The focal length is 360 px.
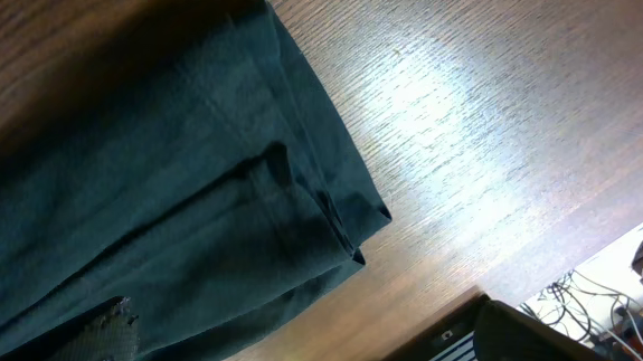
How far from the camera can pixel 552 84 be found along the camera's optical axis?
22.0 cm

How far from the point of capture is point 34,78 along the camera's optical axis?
12.8 cm

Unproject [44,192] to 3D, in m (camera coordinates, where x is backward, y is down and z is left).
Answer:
(-0.138, 0.005, 0.110)

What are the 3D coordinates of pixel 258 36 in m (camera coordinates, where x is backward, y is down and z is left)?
(-0.140, -0.056, 0.024)

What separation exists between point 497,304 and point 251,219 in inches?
4.78

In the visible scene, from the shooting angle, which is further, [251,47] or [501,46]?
[501,46]

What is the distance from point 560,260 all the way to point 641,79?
0.550ft

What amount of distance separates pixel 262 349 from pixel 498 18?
0.251 meters

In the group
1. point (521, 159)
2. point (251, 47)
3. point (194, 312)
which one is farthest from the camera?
point (521, 159)

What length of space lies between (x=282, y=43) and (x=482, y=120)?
0.429 feet

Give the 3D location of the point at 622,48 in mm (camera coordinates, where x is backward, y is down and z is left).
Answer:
(-224, -79, -179)

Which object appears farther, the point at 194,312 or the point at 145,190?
the point at 194,312

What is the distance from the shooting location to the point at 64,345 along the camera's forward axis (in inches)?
2.55

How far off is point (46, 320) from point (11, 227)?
0.055 metres

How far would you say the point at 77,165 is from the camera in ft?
0.450

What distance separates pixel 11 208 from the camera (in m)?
0.137

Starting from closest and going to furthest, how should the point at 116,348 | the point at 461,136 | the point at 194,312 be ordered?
1. the point at 116,348
2. the point at 194,312
3. the point at 461,136

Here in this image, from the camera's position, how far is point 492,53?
0.194 meters

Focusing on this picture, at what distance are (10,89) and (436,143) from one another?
200 millimetres

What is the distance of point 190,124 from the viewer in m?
0.144

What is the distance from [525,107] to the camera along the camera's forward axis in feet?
0.728

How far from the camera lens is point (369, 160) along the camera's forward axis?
0.202m

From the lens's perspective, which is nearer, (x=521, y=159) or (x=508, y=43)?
(x=508, y=43)
